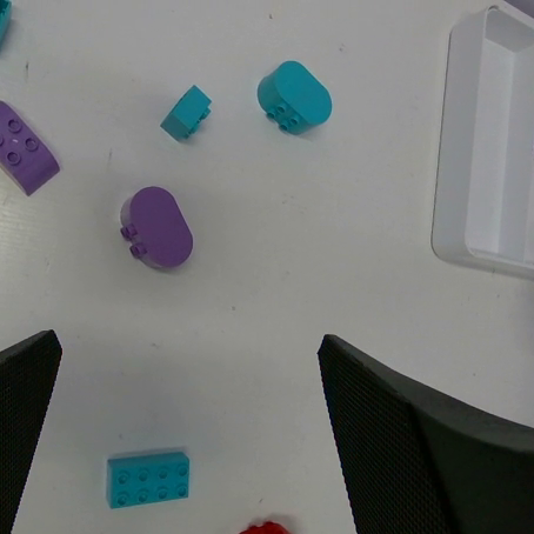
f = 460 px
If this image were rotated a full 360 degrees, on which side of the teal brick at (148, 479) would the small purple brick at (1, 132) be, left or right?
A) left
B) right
A) left
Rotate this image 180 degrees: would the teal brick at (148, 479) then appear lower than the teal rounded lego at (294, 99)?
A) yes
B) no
B) no
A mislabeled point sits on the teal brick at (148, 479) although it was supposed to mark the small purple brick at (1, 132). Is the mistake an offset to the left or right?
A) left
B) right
B) right
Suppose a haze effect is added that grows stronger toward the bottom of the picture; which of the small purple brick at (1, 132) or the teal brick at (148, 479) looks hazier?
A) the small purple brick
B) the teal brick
B) the teal brick
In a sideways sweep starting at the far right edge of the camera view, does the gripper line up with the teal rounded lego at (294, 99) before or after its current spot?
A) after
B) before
B) before
